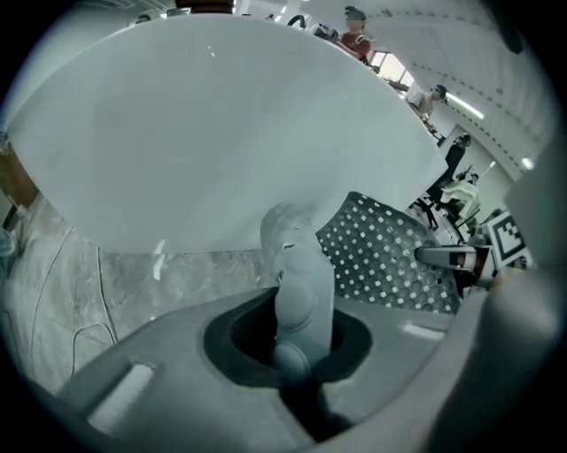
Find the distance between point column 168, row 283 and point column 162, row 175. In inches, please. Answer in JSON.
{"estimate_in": 14.4}
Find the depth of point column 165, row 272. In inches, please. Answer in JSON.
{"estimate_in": 13.5}
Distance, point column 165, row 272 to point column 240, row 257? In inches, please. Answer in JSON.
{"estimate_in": 10.6}
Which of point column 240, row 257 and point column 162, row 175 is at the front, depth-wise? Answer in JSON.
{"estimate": "point column 162, row 175"}
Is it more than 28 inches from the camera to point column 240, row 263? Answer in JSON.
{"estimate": false}
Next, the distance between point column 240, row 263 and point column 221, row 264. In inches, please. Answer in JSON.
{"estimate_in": 2.6}
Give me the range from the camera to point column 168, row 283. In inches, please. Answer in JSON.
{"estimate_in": 13.0}
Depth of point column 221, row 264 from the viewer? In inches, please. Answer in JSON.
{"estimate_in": 16.5}
